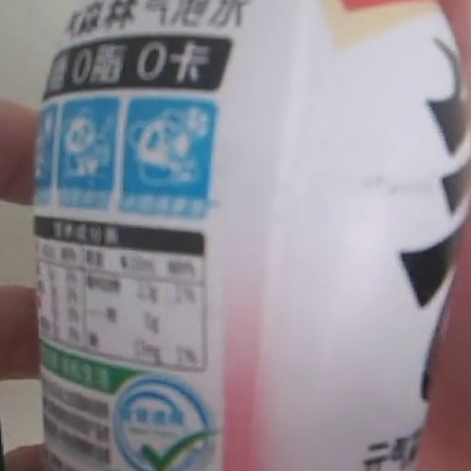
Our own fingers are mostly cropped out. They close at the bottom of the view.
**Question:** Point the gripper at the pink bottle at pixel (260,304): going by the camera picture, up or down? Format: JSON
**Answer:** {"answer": "up"}

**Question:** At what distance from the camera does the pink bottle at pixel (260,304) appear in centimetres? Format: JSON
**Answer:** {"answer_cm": 7.5}

